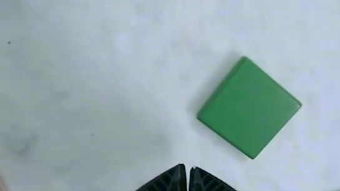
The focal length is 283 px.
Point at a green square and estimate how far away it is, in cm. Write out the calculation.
Position in the image: (249, 106)
Endpoints: (223, 138), (273, 80)
Apparent size = √((273 − 223)² + (138 − 80)²) = 77 px
Physical size ≈ 3.6 cm
Depth = focal length × physical size / apparent size = 283 × 3.6 / 77 = 13.2 cm
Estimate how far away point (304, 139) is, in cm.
14.8
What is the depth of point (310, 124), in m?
0.146
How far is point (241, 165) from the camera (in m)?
0.153
